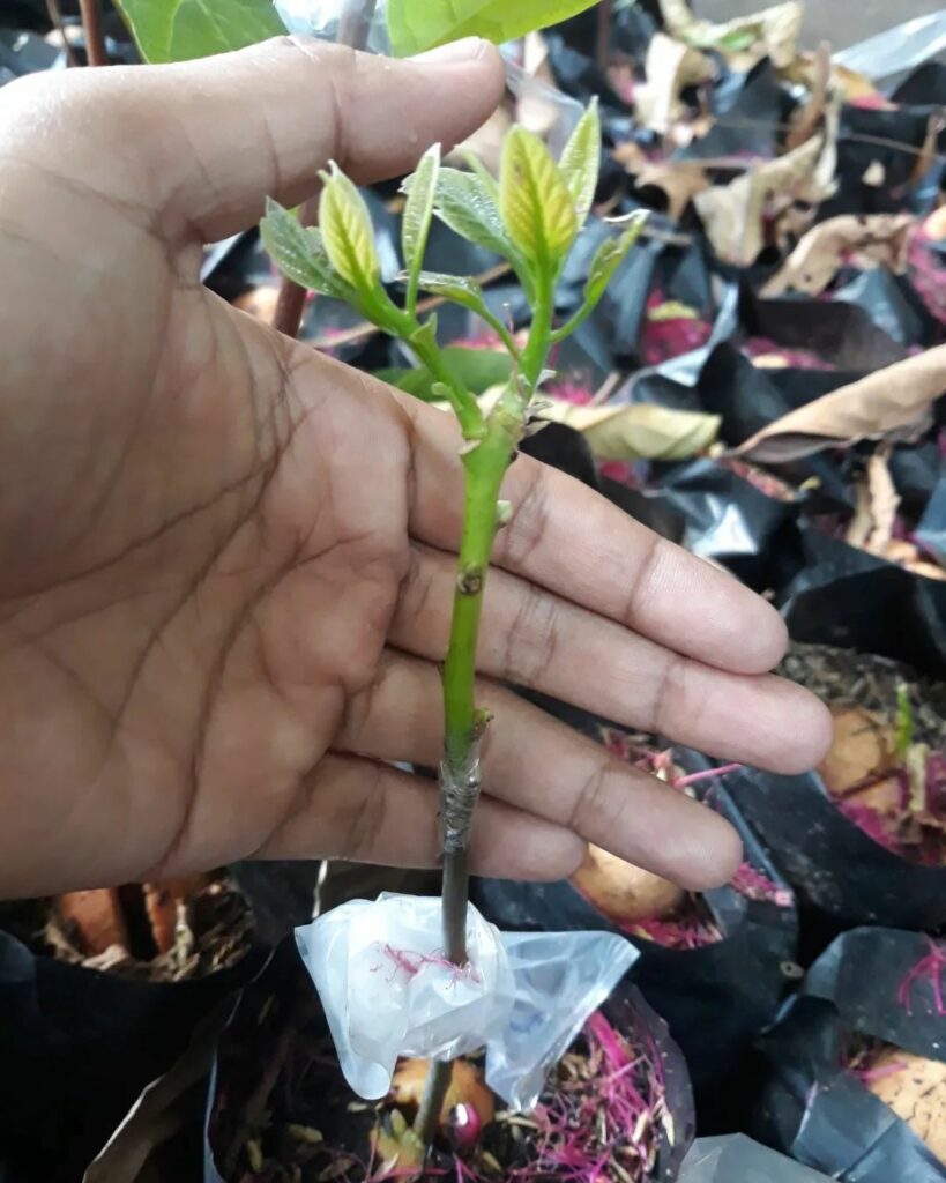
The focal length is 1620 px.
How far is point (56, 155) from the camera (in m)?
0.34
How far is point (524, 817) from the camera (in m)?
0.43
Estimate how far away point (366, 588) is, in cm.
41.0
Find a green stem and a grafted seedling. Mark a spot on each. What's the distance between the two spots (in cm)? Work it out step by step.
Green stem: at (461, 661), depth ~ 32.3 cm
Grafted seedling: at (489, 438), depth ~ 30.3 cm
Difference in the image plane ~ 4.3 cm
Depth difference = 32.3 - 30.3 = 2.0 cm
Total distance = sqrt(difference in the image plane**2 + depth difference**2) = sqrt(4.3**2 + 2.0**2) = 4.7 cm
